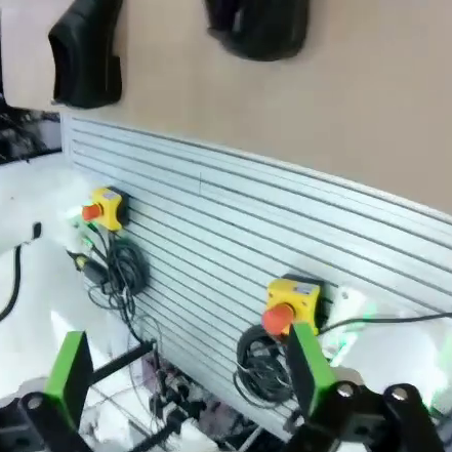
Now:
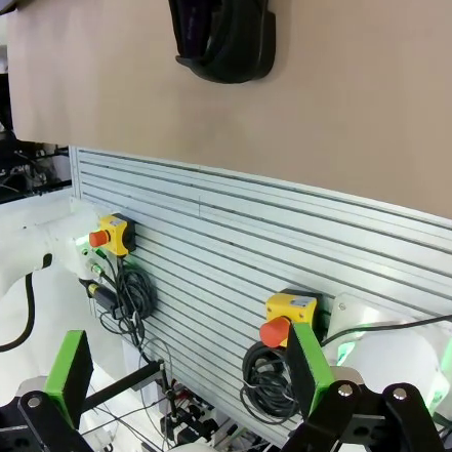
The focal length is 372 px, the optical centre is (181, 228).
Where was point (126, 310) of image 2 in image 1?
[116, 285]
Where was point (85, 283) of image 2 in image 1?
[73, 255]
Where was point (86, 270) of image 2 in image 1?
[76, 243]
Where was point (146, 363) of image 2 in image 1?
[136, 341]
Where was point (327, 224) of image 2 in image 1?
[336, 212]
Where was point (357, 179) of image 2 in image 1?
[382, 174]
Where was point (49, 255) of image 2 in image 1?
[38, 227]
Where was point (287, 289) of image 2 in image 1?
[289, 274]
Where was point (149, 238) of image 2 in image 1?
[143, 213]
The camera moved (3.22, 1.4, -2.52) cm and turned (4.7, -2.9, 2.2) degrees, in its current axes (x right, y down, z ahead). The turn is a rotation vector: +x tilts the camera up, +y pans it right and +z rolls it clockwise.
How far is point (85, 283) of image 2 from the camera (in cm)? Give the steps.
Same point in image 1: (73, 255)
Lens distortion: small
With the camera's turn undone = (73, 255) rotated by (-4.7, 2.9, -2.2) degrees = (94, 289)
Parallax in x = 94 - 85 = 9 px, too small to triangulate
Estimated depth: about 108.6 cm
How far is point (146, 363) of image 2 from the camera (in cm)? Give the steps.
Same point in image 1: (136, 341)
Lens distortion: too large to triangulate
Estimated depth: about 103.4 cm
